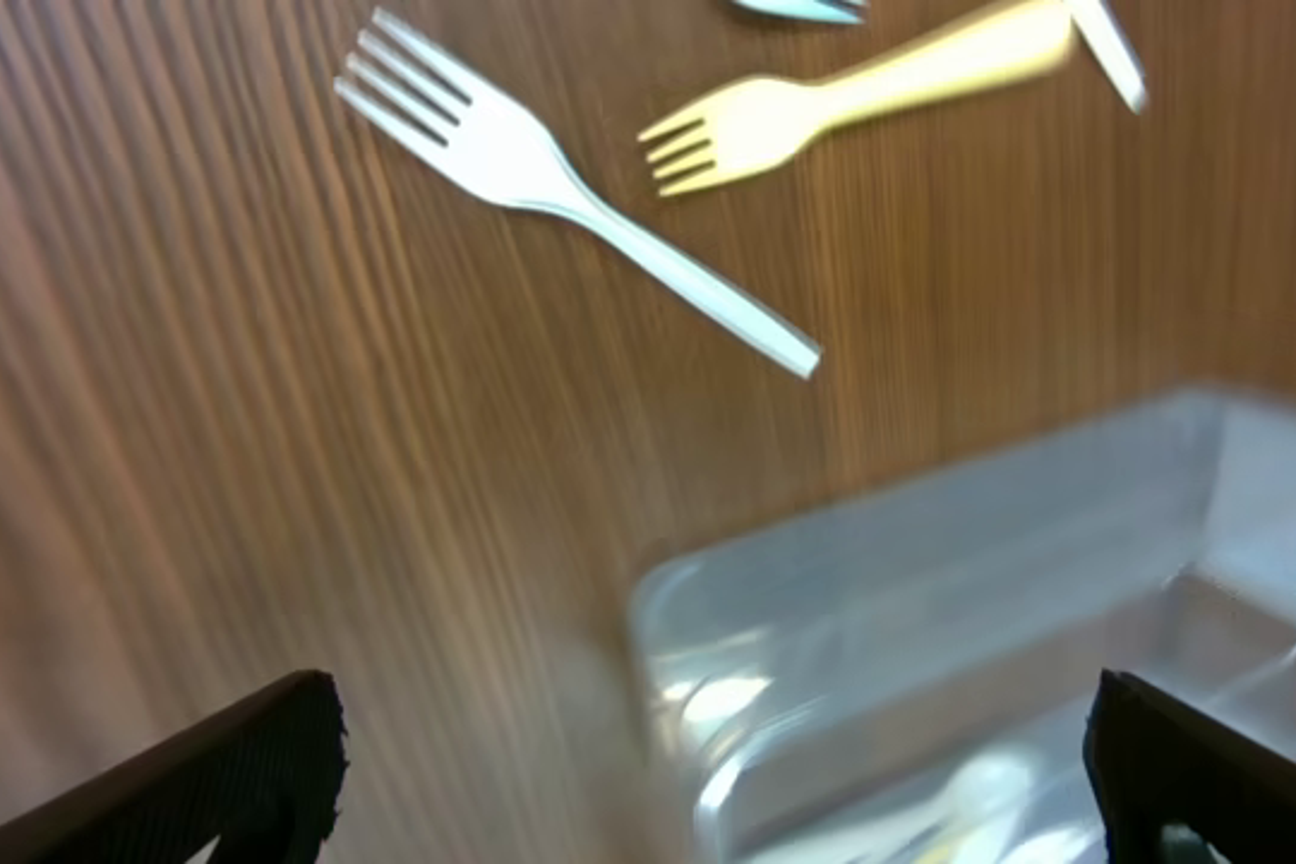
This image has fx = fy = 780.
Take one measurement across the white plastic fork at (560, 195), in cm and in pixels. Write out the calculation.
Actual size ≈ 16.4 cm
Edges: (359, 52), (808, 373)
Size in pixels = sqrt((808 - 359)^2 + (373 - 52)^2) = 552 px
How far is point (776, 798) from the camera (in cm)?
34.5
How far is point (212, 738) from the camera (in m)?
0.074
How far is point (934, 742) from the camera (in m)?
0.376
